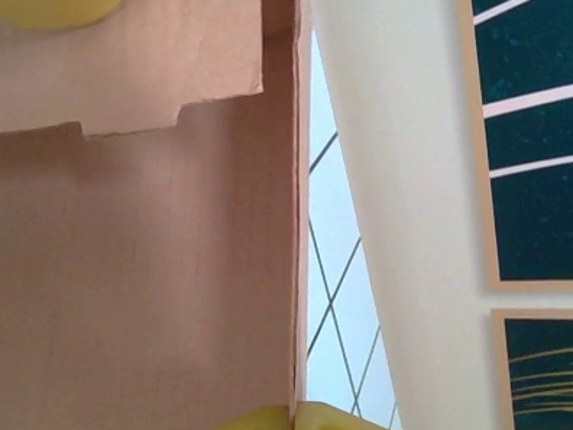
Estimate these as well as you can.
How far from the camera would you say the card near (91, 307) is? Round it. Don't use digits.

six inches

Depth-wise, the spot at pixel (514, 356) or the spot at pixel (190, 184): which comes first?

the spot at pixel (190, 184)

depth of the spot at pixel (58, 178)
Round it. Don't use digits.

six inches

